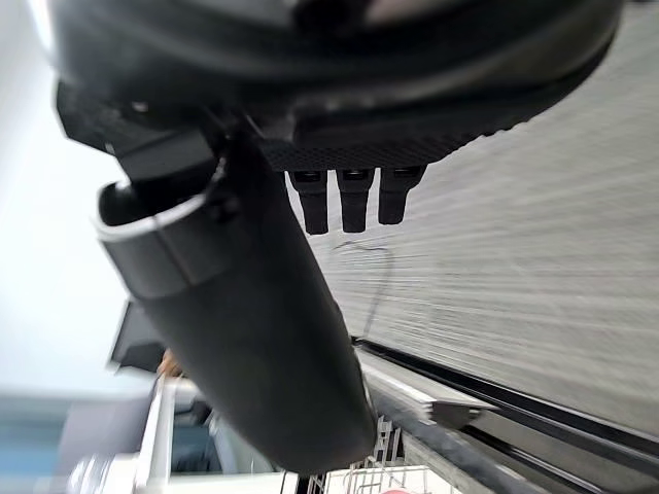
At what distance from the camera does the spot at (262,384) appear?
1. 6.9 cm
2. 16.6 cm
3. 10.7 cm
1

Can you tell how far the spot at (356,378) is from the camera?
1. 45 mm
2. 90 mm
2

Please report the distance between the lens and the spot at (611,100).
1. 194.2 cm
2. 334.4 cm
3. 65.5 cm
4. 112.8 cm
3

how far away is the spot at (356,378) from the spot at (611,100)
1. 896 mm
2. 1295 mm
1

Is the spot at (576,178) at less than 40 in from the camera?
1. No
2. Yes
2

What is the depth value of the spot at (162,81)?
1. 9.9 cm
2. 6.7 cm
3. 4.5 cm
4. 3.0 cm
3

